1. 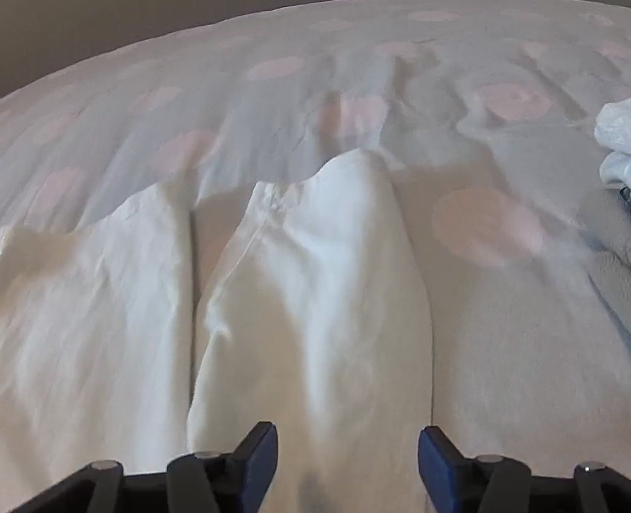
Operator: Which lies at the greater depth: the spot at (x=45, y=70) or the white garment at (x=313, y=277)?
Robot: The spot at (x=45, y=70)
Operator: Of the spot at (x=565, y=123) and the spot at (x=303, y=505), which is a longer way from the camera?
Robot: The spot at (x=565, y=123)
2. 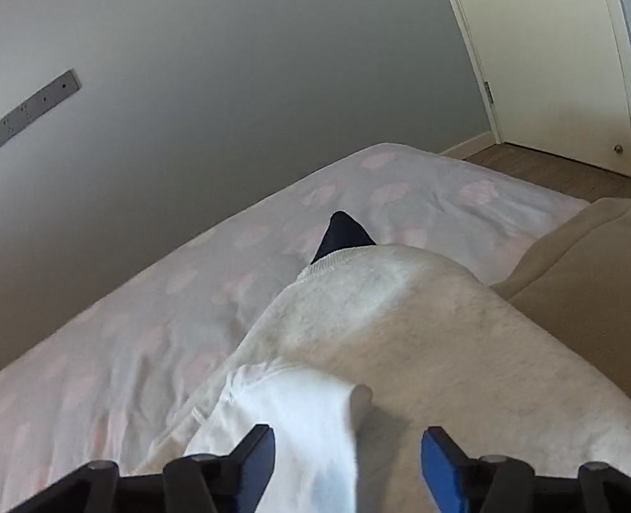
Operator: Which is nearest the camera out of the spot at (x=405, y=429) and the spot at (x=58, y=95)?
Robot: The spot at (x=405, y=429)
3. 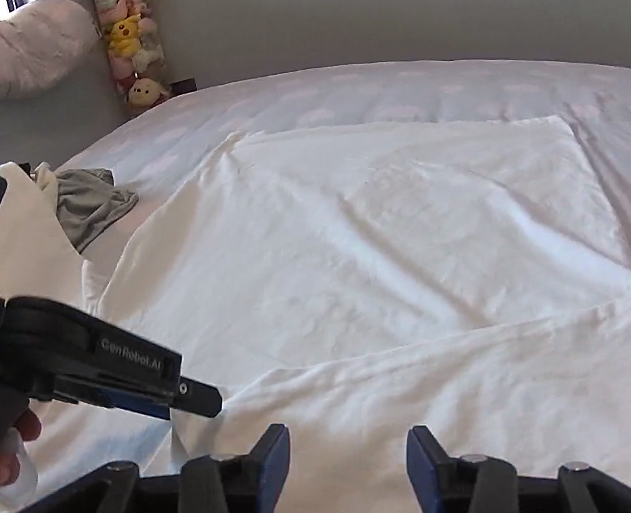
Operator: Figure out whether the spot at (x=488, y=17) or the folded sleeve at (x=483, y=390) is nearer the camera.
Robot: The folded sleeve at (x=483, y=390)
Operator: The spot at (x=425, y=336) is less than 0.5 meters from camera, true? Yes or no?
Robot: Yes
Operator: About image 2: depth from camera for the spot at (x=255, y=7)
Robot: 1.545 meters
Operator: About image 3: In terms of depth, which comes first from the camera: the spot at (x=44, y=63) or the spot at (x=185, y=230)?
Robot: The spot at (x=185, y=230)
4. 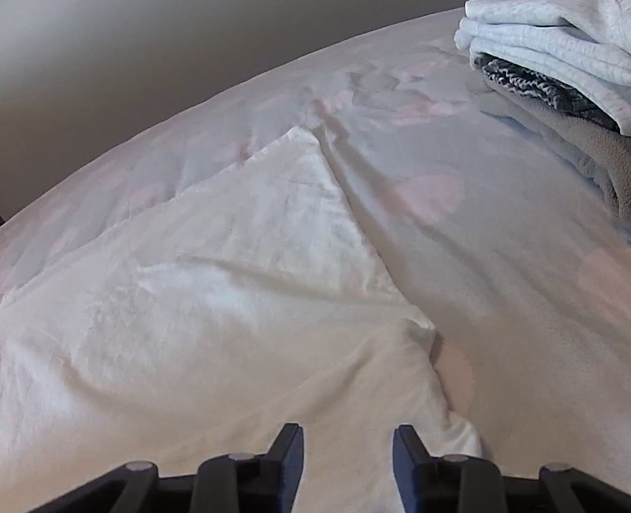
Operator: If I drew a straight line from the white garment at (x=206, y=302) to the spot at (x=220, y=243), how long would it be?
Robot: 0.082 meters
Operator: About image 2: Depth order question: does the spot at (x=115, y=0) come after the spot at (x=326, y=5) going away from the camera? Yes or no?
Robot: No
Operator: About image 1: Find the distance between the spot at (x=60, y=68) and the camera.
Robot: 1.511 meters
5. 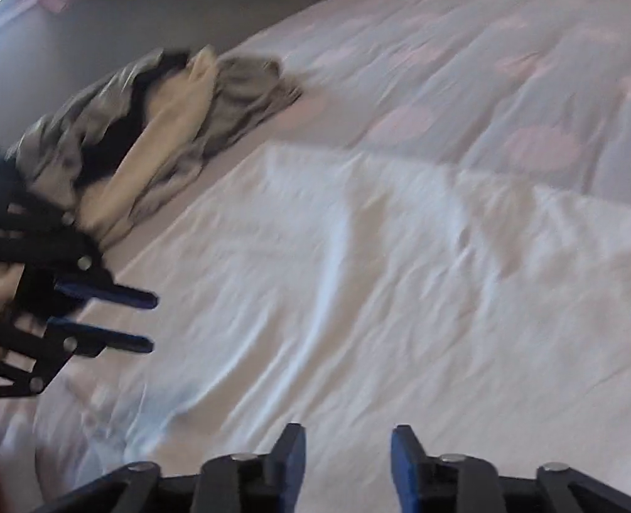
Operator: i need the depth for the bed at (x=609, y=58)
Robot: 0.451 meters
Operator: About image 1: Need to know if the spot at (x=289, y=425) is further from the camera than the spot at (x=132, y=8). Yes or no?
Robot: No
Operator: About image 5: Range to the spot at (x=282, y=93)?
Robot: 0.591 meters
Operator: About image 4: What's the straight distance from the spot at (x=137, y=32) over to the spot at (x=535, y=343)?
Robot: 1.820 meters
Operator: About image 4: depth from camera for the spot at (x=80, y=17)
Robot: 1.501 meters
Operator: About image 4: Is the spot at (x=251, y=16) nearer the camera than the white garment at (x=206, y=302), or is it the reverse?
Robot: The white garment at (x=206, y=302)
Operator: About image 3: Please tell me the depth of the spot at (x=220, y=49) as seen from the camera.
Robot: 2.012 meters
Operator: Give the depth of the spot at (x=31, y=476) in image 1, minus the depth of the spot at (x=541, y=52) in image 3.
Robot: -1.428 meters
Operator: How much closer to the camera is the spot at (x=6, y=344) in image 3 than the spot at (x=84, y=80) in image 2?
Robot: 1.296 meters
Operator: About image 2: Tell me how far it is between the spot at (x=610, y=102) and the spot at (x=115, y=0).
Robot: 1.718 meters
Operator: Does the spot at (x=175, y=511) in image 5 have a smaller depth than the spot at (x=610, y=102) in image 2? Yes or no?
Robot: Yes
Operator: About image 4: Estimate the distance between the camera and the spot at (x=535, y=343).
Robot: 0.220 meters
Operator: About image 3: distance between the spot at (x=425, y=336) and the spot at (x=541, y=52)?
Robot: 1.813 meters
